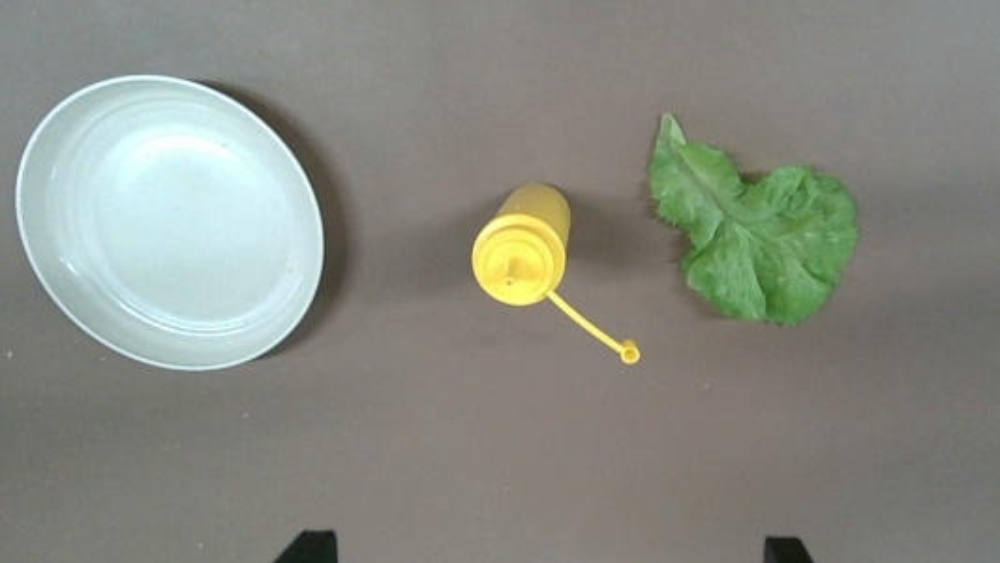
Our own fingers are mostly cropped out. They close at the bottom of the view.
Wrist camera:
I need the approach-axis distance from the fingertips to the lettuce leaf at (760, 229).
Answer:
13.5 in.
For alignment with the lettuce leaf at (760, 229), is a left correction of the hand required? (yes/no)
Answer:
No.
